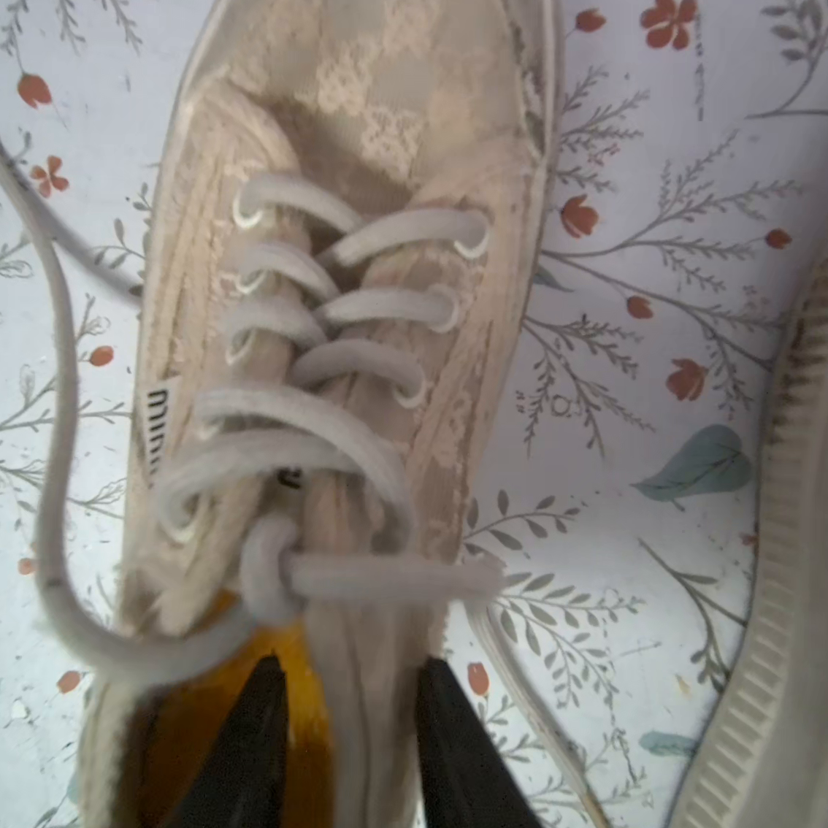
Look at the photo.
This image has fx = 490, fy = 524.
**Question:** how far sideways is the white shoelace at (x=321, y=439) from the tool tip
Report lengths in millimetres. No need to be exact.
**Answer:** left 5

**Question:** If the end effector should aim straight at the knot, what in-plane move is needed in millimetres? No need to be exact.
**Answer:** left 14, up 38

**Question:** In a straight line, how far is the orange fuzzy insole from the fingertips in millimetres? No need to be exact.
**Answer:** 36

